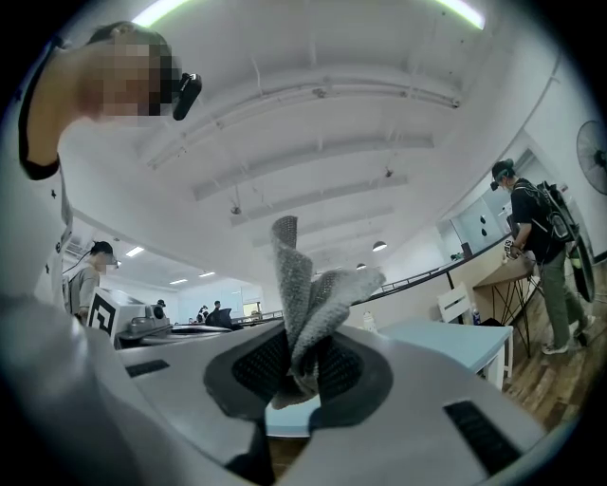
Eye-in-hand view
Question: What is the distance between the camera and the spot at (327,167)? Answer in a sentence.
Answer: From where the picture was taken, the spot at (327,167) is about 9.6 feet away.

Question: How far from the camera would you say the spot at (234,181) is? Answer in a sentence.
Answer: Measured from the camera, the spot at (234,181) is 8.2 feet away.

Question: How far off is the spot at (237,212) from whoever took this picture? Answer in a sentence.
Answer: The estimated depth of the spot at (237,212) from the camera is 7.8 feet.

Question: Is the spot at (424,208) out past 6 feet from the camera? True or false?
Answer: True

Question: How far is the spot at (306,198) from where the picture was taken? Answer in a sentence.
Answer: Measured from the camera, the spot at (306,198) is 12.3 feet away.

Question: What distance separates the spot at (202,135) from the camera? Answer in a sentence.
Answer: The distance between the lens and the spot at (202,135) is 4.8 feet.

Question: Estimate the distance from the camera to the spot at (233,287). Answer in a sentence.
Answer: Along the camera's viewing axis, the spot at (233,287) is 17.5 feet out.

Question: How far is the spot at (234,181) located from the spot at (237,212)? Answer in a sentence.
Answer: The real-world distance between the spot at (234,181) and the spot at (237,212) is approximately 2.3 feet.

